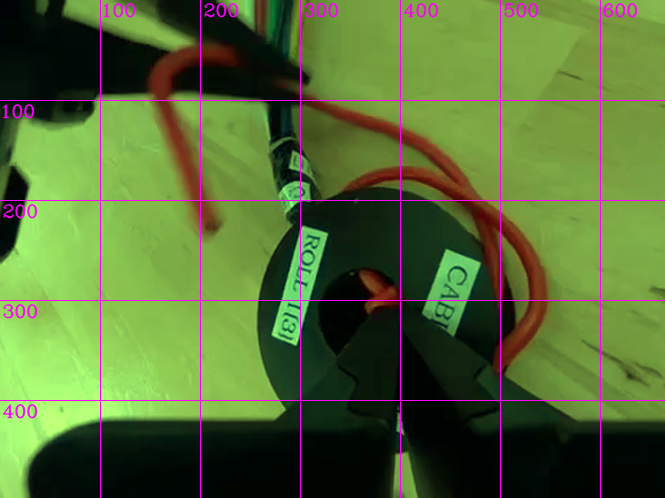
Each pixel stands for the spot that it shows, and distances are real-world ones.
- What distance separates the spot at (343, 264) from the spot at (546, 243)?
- 5.2 cm
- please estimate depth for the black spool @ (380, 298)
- 10.7 cm
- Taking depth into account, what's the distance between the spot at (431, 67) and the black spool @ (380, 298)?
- 7.5 cm
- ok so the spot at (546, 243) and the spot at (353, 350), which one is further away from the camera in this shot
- the spot at (546, 243)
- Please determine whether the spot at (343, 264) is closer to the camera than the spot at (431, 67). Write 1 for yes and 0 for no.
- 1
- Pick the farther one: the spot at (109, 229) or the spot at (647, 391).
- the spot at (109, 229)
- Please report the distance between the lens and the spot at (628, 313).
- 10.0 cm
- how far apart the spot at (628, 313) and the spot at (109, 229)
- 19.0 cm
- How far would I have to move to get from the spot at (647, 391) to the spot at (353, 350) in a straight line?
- 7.1 cm
